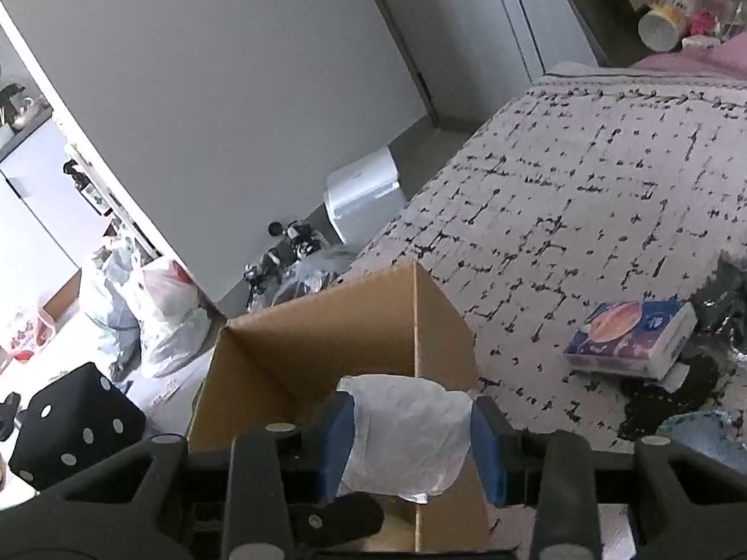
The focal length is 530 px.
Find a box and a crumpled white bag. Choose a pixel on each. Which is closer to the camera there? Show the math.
Box: pixel (327, 352), depth ≈ 36.5 cm
Crumpled white bag: pixel (409, 434), depth ≈ 13.4 cm
Comparison: 13.4 < 36.5
Answer: crumpled white bag
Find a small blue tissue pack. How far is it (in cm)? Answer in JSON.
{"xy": [632, 339], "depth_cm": 28.0}
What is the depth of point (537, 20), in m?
1.162
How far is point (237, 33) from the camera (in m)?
1.213
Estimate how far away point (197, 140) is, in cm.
123.3
